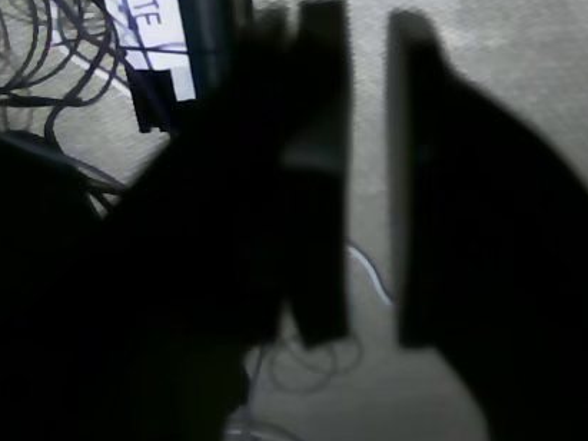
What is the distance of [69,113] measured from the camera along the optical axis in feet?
2.489

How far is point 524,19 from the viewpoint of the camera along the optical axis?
681 millimetres

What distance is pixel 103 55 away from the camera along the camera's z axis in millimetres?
714

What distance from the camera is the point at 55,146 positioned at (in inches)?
30.90

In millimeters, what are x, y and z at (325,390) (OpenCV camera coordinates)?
(43, 209, 1029)

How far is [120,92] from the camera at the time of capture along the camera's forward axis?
74.0 centimetres

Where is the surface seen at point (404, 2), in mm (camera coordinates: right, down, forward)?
(99, -196, 678)

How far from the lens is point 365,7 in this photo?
2.238ft

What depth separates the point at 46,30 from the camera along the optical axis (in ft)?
2.297

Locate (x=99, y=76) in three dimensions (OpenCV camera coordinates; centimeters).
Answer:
(-17.9, -13.5, 72.9)

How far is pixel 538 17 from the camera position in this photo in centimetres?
67.9

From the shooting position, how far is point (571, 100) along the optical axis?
730 mm
